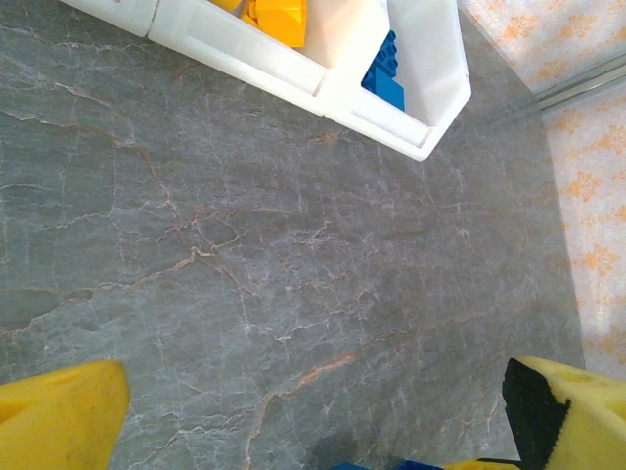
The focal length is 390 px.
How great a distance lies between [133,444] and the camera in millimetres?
172

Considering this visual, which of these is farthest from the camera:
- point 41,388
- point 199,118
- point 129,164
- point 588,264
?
point 588,264

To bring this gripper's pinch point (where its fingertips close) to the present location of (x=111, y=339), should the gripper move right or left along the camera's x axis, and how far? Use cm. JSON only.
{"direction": "left", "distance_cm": 9.1}

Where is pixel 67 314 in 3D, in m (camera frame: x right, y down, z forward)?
(-0.105, 0.034, 0.166)

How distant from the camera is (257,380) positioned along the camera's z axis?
0.719 feet

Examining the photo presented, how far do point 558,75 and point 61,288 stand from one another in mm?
888

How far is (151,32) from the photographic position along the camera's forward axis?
0.618ft

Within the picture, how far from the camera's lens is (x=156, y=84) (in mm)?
218

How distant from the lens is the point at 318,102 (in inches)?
10.06

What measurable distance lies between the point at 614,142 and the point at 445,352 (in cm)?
61.0

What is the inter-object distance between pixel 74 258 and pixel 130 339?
0.148ft

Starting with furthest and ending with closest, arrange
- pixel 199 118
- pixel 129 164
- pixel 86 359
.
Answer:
pixel 199 118
pixel 129 164
pixel 86 359

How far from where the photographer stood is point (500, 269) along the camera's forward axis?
1.521ft

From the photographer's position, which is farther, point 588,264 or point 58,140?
point 588,264

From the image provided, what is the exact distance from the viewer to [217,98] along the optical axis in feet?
0.799

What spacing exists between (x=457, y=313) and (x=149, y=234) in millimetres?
300

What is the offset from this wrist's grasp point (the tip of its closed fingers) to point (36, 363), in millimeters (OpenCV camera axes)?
(-112, 17, 62)

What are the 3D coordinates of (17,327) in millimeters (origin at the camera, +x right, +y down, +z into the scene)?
(-118, 37, 154)

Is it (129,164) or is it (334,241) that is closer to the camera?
(129,164)

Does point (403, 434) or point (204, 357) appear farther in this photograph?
point (403, 434)

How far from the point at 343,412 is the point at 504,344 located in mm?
261

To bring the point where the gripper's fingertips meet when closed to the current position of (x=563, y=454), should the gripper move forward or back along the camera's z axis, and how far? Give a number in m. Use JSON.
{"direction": "back", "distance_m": 0.021}

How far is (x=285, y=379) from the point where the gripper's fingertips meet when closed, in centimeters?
14.8

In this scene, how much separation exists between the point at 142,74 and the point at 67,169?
2.80 inches

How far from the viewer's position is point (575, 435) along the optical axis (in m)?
0.069

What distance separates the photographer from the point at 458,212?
0.424m

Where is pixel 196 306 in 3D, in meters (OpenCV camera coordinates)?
(-0.060, 0.038, 0.205)
